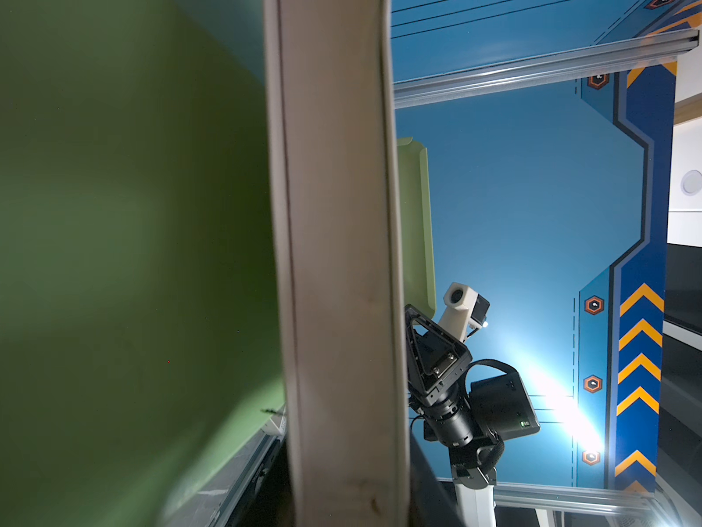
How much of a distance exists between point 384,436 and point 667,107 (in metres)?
0.981

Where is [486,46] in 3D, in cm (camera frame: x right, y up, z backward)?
(27.3, 40.9, -58.9)

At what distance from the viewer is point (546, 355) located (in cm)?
78.1

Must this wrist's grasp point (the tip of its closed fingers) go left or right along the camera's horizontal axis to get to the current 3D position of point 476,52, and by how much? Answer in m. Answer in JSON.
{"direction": "right", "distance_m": 0.261}

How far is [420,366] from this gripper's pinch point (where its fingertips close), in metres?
0.224

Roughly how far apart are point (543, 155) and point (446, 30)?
37.9cm

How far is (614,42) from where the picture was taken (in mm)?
618

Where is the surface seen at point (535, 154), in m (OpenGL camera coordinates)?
(0.446, 0.247, -0.714)

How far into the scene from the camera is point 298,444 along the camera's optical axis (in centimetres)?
6.2

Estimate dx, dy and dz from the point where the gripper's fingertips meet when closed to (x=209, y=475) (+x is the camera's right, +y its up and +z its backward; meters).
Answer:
(-0.046, -0.017, -0.004)

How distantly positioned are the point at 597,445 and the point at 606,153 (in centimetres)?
70.3

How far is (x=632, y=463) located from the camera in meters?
0.786

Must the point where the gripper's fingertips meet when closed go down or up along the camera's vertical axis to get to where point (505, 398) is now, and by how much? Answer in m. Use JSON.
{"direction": "down", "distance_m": 0.098}

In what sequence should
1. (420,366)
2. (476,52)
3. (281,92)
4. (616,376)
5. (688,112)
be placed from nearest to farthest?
(281,92) < (420,366) < (476,52) < (616,376) < (688,112)

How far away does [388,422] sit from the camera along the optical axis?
0.203 ft

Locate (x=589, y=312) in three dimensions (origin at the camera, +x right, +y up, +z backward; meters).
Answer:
(0.598, -0.114, -0.747)

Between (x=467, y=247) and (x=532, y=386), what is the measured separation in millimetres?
395

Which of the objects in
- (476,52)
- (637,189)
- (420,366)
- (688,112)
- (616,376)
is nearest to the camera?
(420,366)

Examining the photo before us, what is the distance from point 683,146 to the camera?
5.914ft

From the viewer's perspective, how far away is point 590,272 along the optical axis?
0.732 meters

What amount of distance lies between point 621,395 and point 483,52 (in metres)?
0.852

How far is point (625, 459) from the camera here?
0.787 meters

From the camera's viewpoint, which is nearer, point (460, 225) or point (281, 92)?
point (281, 92)

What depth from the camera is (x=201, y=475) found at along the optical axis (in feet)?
0.315

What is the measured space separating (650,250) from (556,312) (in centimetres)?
24.2

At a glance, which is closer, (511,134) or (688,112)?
(511,134)

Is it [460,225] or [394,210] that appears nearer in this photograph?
[394,210]
